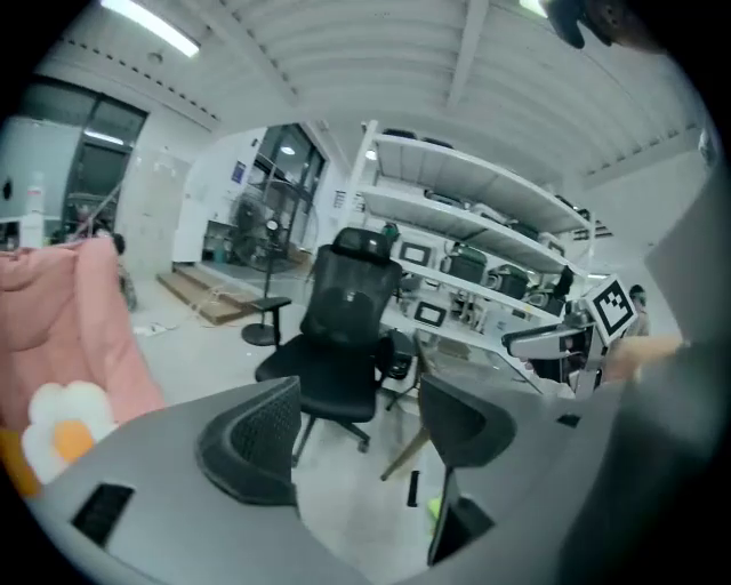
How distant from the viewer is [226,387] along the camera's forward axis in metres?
0.84

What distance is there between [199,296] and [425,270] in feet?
7.77

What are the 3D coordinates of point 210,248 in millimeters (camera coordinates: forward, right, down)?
(2682, -2905, -883)

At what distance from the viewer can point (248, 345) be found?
52.43 inches

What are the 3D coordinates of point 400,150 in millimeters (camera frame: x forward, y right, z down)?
(1017, 289, -1037)

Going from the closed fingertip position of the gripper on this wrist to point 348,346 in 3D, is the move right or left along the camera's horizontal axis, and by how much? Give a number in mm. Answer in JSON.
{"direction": "left", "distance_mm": 71}

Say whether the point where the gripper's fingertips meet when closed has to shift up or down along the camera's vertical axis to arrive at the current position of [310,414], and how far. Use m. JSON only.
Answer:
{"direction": "down", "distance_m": 0.382}

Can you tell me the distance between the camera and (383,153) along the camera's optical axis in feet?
3.67

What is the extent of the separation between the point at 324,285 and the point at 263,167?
479.1cm

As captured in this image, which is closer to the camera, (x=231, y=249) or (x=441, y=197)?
(x=441, y=197)

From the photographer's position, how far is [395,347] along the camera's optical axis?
1.903 ft

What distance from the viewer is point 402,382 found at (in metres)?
1.18

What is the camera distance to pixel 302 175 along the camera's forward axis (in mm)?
5112

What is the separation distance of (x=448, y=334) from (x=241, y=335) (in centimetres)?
173.2

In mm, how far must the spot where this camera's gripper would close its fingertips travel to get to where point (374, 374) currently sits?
739

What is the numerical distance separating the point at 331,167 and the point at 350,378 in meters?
7.51

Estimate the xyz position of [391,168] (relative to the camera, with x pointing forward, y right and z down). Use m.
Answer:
(1.316, 0.274, -1.108)

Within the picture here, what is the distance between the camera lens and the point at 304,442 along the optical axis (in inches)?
25.12

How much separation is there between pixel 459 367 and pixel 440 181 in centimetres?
144.1

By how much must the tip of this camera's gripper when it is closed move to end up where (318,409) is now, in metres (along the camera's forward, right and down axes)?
(0.423, -0.156, 0.356)

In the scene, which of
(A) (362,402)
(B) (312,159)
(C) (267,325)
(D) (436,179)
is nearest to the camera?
(A) (362,402)

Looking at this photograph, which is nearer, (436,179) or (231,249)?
(436,179)

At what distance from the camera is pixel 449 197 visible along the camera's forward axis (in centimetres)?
108.7

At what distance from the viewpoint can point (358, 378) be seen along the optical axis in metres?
0.71

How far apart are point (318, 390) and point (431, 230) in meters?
1.51

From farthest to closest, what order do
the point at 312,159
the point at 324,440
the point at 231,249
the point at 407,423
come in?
the point at 312,159 → the point at 231,249 → the point at 407,423 → the point at 324,440

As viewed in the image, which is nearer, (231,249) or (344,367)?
(344,367)
